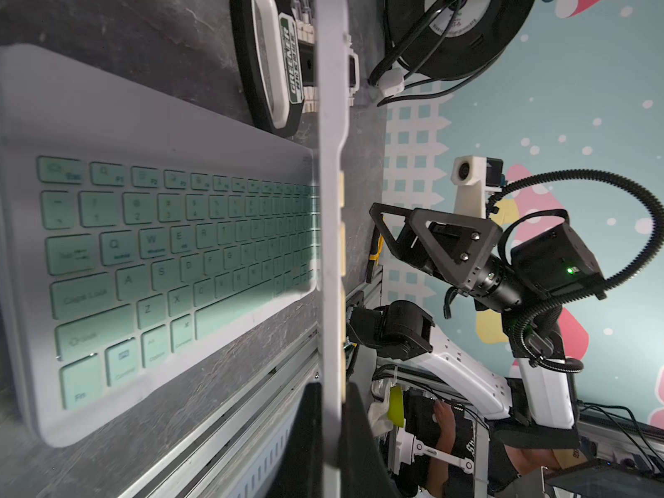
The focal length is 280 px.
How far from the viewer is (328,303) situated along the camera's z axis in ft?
0.230

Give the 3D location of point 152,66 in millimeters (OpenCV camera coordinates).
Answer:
(-100, -95, 151)

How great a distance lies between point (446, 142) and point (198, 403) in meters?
0.707

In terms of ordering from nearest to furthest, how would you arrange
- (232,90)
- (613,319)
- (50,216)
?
(50,216), (232,90), (613,319)

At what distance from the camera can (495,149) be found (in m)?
0.649

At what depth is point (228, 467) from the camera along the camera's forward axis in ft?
0.833

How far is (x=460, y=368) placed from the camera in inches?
17.70

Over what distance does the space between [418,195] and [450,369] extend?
0.428 meters

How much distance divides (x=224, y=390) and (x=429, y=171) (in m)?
0.659

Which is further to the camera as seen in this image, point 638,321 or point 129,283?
point 638,321

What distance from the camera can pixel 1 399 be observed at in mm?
117

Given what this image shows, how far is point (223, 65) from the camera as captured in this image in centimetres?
19.1

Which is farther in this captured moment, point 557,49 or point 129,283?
point 557,49

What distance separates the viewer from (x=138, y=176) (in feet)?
0.418

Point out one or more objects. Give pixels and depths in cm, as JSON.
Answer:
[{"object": "mint-keyed keypad", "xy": [152, 259], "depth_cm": 13.7}]

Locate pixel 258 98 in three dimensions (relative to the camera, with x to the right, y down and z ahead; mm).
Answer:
(-56, -109, 212)

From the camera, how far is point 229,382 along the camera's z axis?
0.242m

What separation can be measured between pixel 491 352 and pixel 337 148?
839 millimetres
